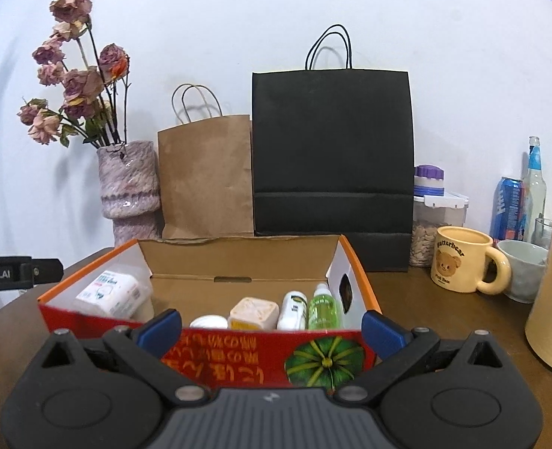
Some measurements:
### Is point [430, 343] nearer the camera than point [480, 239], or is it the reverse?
point [430, 343]

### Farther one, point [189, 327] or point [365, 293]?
point [365, 293]

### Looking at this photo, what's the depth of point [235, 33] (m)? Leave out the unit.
0.492

